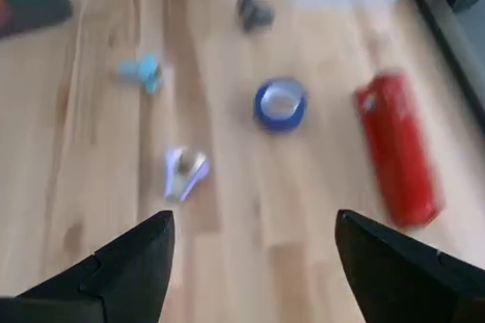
1. In the camera's view, which way, right or left, should the red stapler be pushed to move it toward the gripper?
left
2. Reading the scene left to right like a line of text, which comes first, the red stapler or the purple tape roll?
the purple tape roll
3. If the gripper swept sideways toward the purple tape roll, which of its sides, left or right, would the gripper reach first, as seen from the camera?
left
